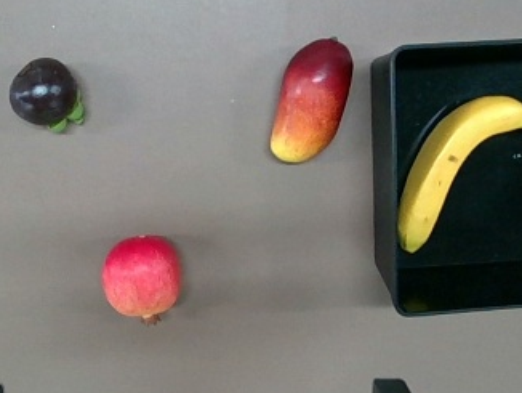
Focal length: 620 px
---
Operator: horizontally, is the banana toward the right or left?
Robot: right
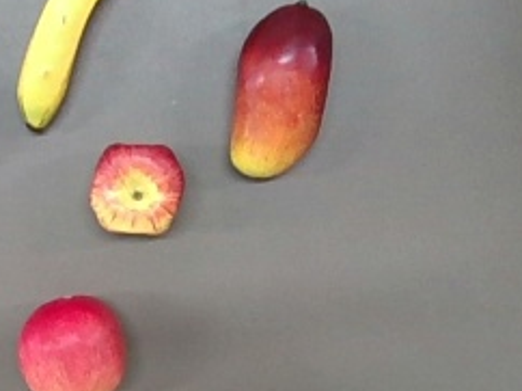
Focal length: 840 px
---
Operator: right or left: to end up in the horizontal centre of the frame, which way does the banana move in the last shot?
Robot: right
